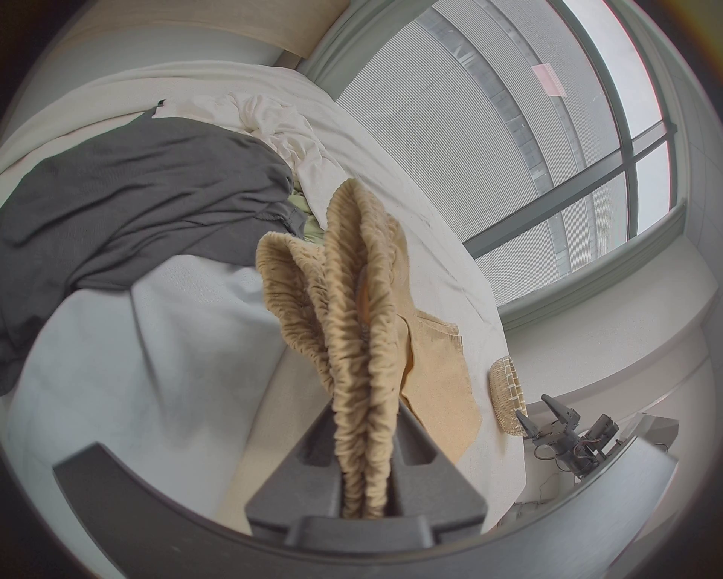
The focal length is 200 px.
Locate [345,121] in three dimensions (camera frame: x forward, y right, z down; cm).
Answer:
(61.3, -6.1, -65.2)

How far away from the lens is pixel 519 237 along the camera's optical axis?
1136mm

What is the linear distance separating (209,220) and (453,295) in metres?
0.585

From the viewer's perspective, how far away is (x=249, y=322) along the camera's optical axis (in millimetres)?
137

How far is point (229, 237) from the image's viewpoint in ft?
0.462

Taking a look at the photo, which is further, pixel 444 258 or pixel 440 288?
pixel 444 258

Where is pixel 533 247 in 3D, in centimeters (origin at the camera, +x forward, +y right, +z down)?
(115.9, 130.8, -31.4)

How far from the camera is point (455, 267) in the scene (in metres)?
0.720

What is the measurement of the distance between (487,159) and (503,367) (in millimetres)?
1184

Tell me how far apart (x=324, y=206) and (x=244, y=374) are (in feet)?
0.741

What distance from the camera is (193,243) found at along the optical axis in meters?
0.114

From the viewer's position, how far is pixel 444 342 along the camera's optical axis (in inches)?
13.97

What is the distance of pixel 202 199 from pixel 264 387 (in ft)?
0.520

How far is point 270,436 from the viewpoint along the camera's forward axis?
0.411ft

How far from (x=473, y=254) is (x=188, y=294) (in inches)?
61.30

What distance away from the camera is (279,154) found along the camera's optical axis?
21.5cm

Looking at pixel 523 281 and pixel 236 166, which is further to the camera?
pixel 523 281

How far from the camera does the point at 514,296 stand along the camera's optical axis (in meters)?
1.504

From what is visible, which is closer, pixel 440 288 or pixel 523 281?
pixel 440 288

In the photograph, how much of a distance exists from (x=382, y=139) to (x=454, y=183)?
52.9cm

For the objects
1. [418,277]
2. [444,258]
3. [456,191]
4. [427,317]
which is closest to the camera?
[427,317]

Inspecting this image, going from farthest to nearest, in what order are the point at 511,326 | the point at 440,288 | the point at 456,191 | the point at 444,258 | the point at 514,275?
the point at 511,326 > the point at 514,275 > the point at 456,191 > the point at 444,258 > the point at 440,288

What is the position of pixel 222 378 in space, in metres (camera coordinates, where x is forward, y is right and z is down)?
(0.111, -0.097, 0.062)
